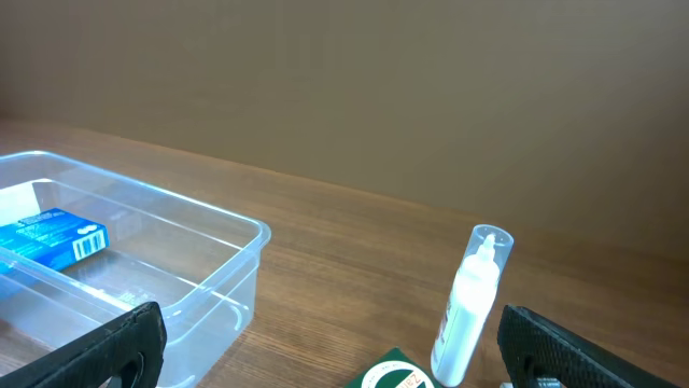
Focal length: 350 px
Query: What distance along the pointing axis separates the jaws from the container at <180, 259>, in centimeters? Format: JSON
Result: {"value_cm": 23.6}
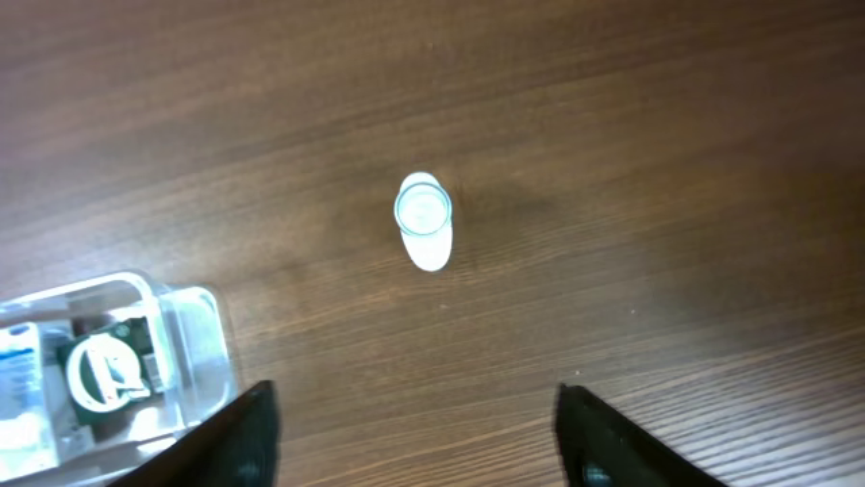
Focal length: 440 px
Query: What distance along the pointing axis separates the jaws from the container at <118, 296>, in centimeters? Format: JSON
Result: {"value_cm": 23.8}
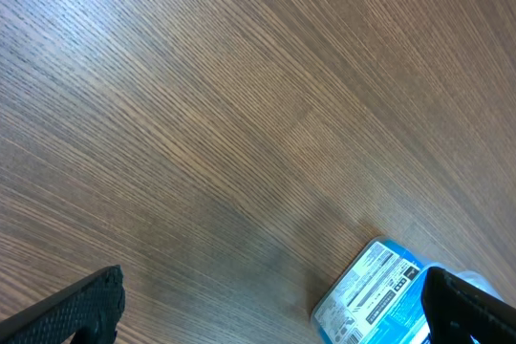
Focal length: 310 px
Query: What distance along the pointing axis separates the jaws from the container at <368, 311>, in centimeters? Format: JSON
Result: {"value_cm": 11.3}
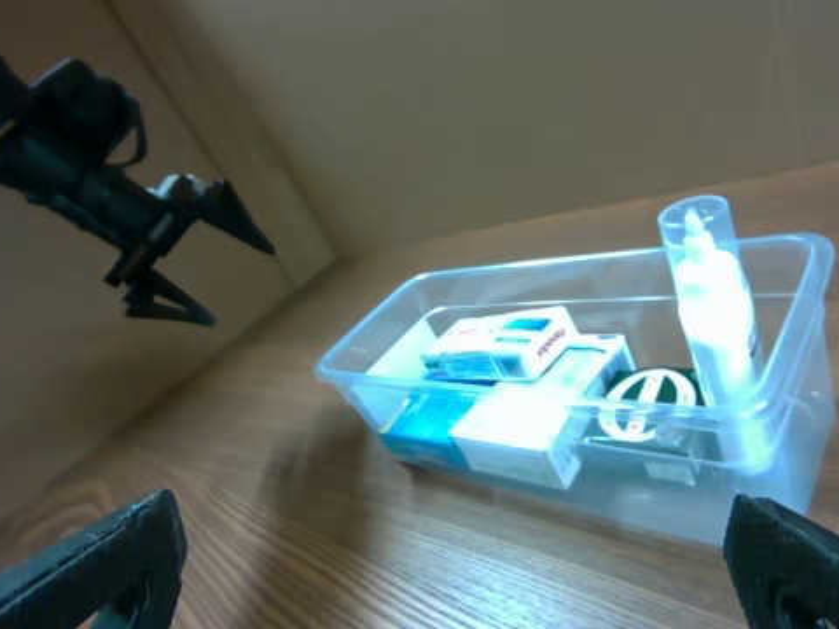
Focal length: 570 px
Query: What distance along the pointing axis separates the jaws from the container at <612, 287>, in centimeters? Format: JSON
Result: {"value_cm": 26.5}
